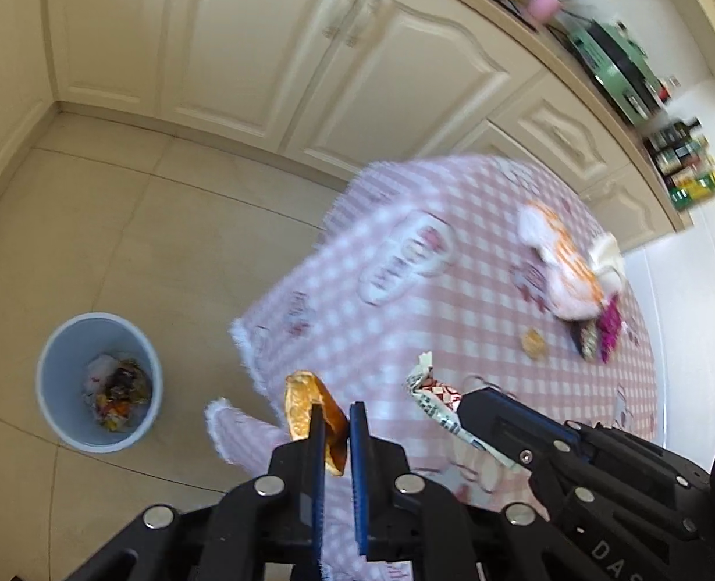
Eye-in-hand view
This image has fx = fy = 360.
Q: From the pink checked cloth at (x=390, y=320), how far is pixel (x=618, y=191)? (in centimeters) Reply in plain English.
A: 103.7 cm or so.
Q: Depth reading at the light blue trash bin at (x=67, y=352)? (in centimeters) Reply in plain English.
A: It's roughly 51.0 cm from the lens.
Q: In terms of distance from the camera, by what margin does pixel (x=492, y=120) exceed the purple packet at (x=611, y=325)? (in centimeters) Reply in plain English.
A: That's about 42.9 cm.
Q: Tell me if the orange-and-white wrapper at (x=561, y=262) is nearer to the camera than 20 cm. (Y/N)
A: N
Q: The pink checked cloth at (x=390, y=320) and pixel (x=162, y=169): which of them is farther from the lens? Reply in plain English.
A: pixel (x=162, y=169)
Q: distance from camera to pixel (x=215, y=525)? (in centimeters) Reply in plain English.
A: Around 5.8 cm.
